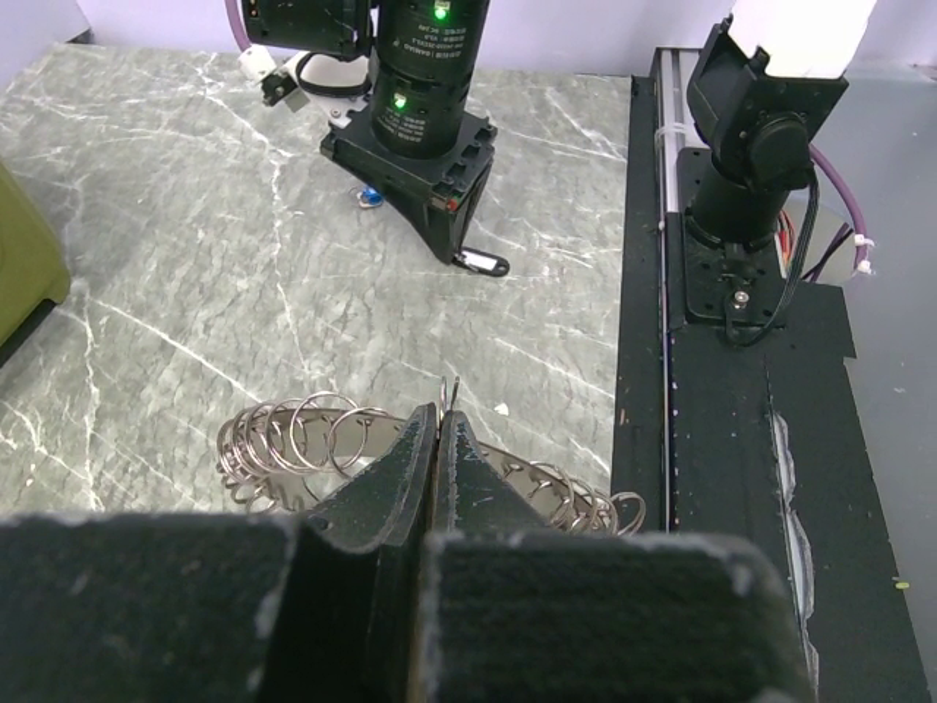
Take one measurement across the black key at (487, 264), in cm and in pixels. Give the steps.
True size ≈ 4.2 cm
Edges: (456, 254), (507, 271)
Apparent size = sqrt((507 - 456)^2 + (271 - 254)^2) = 54 px
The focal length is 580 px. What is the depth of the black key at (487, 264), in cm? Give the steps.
Distance from the camera = focal length * true size / apparent size = 580 * 4.2 / 54 = 45.1 cm
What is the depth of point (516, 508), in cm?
8.5
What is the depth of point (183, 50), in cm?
68.1
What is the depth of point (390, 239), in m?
0.477
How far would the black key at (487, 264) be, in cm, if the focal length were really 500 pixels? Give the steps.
Distance from the camera = focal length * true size / apparent size = 500 * 4.2 / 54 = 38.9 cm
